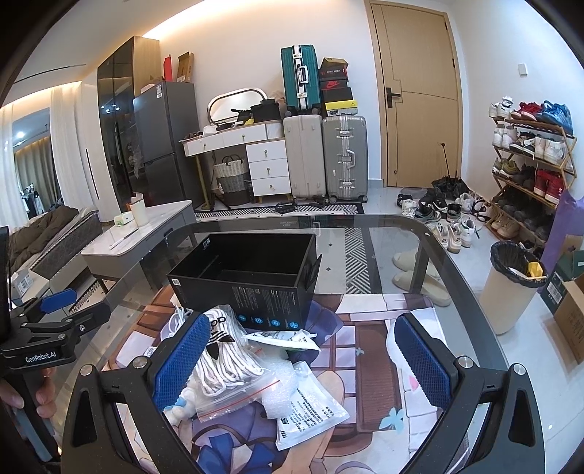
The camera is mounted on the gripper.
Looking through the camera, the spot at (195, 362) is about 8.4 cm away.
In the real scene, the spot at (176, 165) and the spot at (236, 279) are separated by 202.9 cm, point to point.
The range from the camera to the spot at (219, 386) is 15.2 cm.
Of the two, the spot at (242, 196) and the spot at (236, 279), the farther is the spot at (242, 196).
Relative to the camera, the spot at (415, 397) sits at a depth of 16.4 cm.
